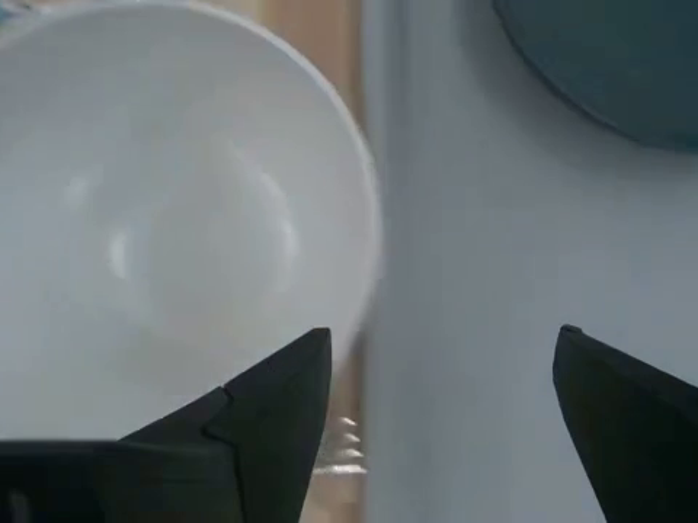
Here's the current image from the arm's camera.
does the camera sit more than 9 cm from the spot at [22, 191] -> Yep
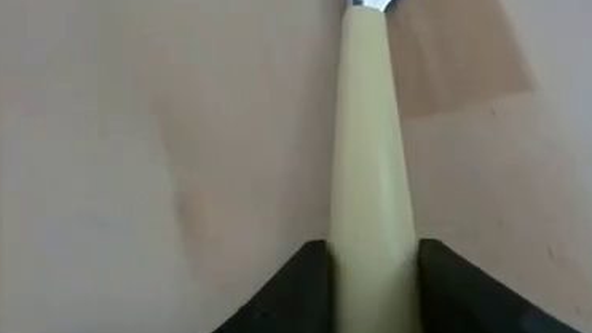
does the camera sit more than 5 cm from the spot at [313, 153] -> Yep
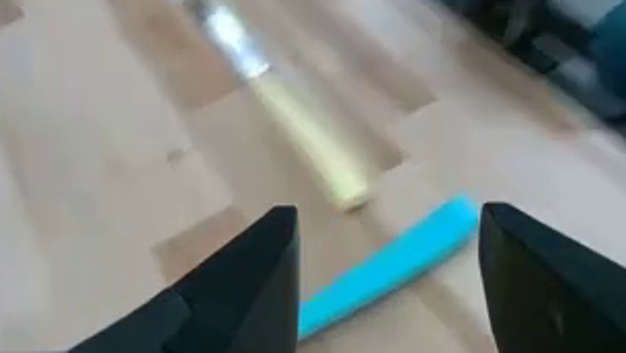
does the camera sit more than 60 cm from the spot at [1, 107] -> Nope
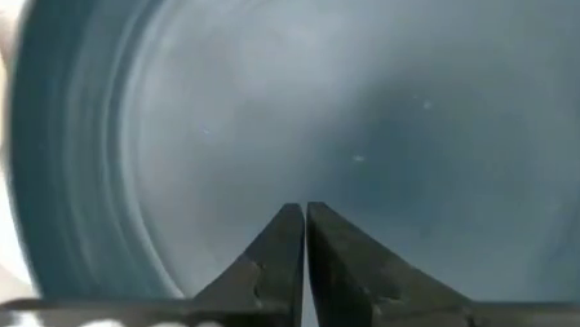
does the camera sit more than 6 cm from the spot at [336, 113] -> Yep
